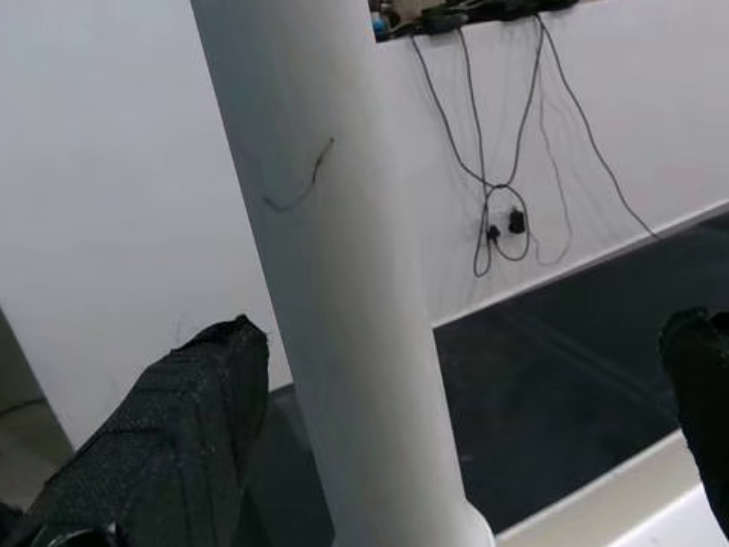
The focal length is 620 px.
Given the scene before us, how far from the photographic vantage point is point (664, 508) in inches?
9.01

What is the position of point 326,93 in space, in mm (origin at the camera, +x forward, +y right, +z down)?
(128, -8, -37)

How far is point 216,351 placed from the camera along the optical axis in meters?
0.09

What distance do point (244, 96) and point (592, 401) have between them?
0.839ft

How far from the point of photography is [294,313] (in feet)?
0.49

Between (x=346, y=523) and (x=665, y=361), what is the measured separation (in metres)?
0.11

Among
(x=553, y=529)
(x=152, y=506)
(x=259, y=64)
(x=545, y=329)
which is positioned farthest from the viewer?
(x=545, y=329)

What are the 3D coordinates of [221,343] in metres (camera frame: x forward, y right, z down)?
(0.092, -0.021, 0.010)

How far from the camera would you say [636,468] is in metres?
0.24

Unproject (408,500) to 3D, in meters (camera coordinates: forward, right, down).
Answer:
(0.169, 0.012, 0.062)

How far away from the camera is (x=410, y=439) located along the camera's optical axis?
0.534 ft

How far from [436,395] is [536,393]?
0.18 meters

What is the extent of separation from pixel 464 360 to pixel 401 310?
0.23m

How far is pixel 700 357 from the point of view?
87mm

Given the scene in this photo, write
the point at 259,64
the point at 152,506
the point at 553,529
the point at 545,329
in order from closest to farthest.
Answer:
the point at 152,506 → the point at 259,64 → the point at 553,529 → the point at 545,329

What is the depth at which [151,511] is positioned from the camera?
6.6 cm

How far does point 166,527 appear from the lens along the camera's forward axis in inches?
2.68

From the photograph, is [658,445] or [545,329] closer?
[658,445]

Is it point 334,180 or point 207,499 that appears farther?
point 334,180

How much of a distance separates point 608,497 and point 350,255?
0.16 metres

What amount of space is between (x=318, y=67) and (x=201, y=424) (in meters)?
0.08

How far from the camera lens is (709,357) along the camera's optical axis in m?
0.09
